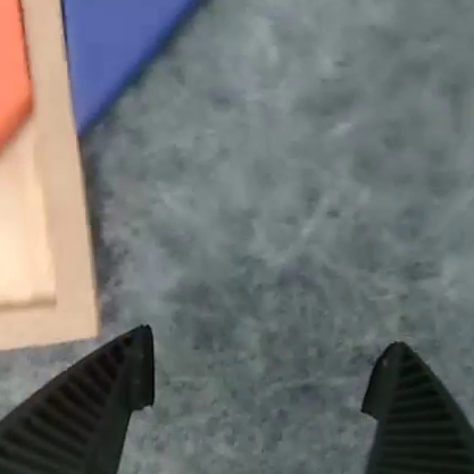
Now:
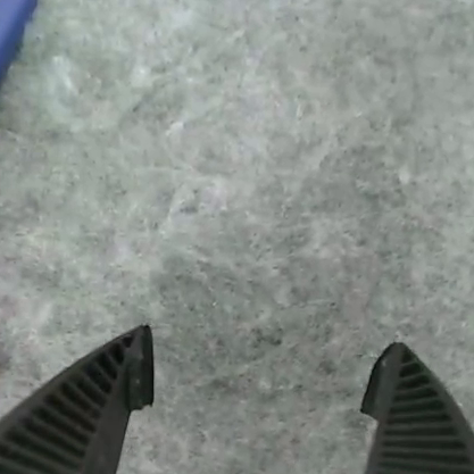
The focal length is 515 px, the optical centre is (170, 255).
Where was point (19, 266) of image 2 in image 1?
[150, 222]
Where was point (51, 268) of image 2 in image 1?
[182, 235]
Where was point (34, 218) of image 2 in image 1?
[176, 177]
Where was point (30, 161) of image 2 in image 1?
[188, 119]
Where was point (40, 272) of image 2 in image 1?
[168, 234]
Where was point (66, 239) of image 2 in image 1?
[202, 207]
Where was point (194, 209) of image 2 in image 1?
[338, 211]
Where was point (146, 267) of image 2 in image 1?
[274, 257]
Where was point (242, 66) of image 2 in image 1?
[428, 76]
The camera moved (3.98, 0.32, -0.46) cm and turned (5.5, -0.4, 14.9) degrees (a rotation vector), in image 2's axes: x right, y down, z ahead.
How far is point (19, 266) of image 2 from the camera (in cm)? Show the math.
Same point in image 1: (150, 222)
Lens distortion: small
Corrected for the turn = (150, 222) rotated by (-5.5, 0.4, -14.9) degrees = (152, 277)
Shift in x = 152 - 19 = 133 px
Pixels from centre = 152 - 170 = -18 px
Depth = (focal length × move right - pixels from centre × move ahead) / shift = (515 × 3.98 - (-18) × (-0.46)) / 133 = (2049.7 - 8.28) / 133 = 2041.42 / 133 = 15.3 cm
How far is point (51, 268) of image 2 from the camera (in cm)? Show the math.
Same point in image 1: (182, 235)
Lens distortion: small
Corrected for the turn = (182, 235) rotated by (-5.5, 0.4, -14.9) degrees = (186, 281)
Shift in x = 186 - 51 = 135 px
Pixels from centre = 186 - 170 = 16 px
Depth = (focal length × move right - pixels from centre × move ahead) / shift = (515 × 3.98 - 16 × (-0.46)) / 135 = (2049.7 - (-7.36)) / 135 = 2057.06 / 135 = 15.2 cm
